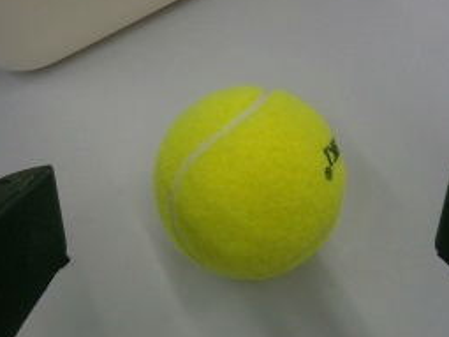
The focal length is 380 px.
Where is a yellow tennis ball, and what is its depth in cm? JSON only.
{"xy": [250, 180], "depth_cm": 10.8}
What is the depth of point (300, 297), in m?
0.151
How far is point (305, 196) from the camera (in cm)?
11.0
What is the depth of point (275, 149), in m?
0.110
